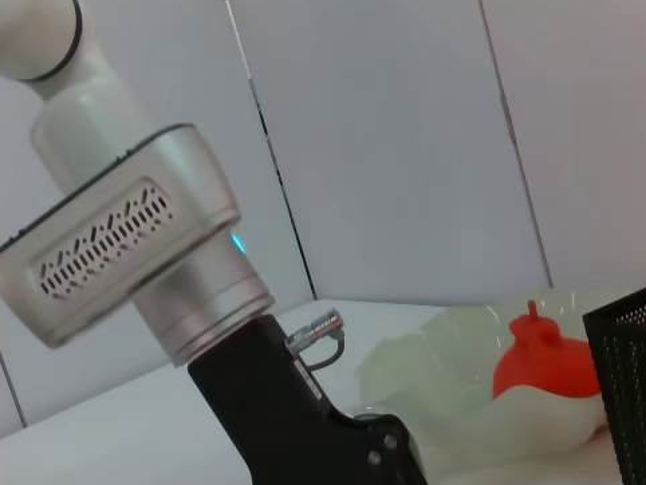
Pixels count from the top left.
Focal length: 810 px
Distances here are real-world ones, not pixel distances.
The Euclidean distance from point column 316, row 229 to point column 295, row 279 measures 8.3 centimetres.
The camera is separated from point column 295, row 279 by 110.3 centimetres.
Checking point column 316, row 229 against point column 606, row 399, the farther from the camera turns out to be point column 316, row 229.
The 3D distance between point column 606, row 399 and point column 253, row 240 comes to 69.9 centimetres.
Point column 363, row 461 lies at a distance from point column 345, row 135 of about 63.6 centimetres.
